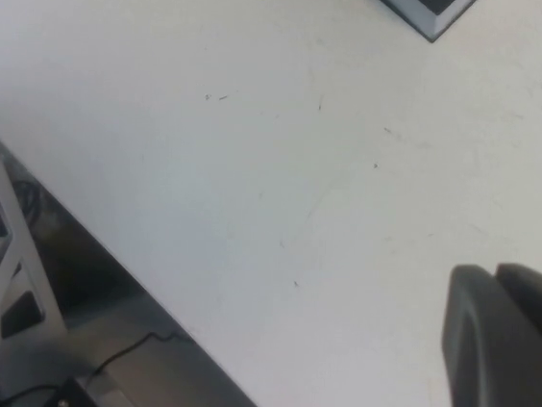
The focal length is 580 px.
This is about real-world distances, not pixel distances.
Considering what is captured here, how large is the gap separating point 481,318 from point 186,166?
0.325 metres

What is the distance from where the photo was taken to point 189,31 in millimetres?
422

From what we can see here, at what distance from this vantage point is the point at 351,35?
0.398 meters

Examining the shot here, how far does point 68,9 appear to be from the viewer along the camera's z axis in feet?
1.461

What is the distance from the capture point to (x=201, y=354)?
373 millimetres

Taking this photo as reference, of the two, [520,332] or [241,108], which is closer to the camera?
[520,332]

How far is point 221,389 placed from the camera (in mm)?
366

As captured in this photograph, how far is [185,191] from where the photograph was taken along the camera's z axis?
1.307 ft

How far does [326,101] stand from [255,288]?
0.440 ft

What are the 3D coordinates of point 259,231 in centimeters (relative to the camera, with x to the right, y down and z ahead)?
(-0.7, 1.9, 38.3)

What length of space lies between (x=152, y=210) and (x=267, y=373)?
0.442 feet

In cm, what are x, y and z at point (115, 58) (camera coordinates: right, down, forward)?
(-11.5, -10.8, 42.9)

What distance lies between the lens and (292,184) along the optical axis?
385 millimetres

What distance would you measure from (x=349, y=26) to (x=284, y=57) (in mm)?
49

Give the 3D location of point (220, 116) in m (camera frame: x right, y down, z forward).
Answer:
(-0.035, -0.061, 0.404)

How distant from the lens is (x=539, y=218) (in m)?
0.353

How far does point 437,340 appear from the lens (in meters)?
0.350

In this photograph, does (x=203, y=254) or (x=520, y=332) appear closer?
(x=520, y=332)

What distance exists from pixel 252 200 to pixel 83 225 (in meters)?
0.122

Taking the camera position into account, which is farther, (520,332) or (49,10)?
(49,10)

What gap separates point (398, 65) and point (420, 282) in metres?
0.144
